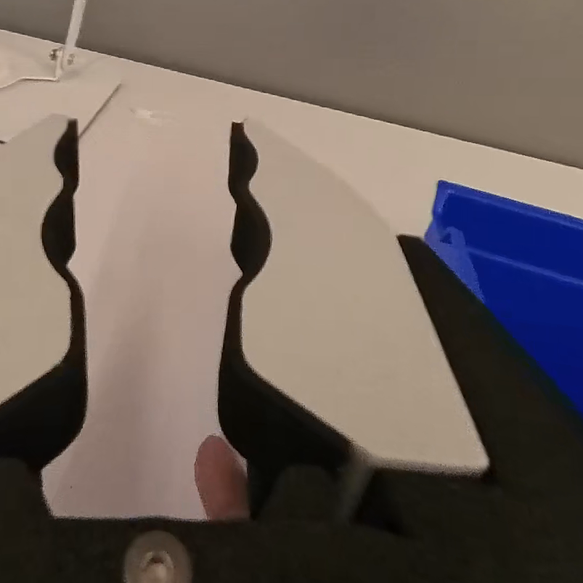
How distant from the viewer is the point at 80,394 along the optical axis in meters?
0.077

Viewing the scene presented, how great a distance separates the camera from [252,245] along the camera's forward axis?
0.094m

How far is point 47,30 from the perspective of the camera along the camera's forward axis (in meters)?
0.481

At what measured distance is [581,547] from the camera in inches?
2.69

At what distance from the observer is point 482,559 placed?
0.065 meters
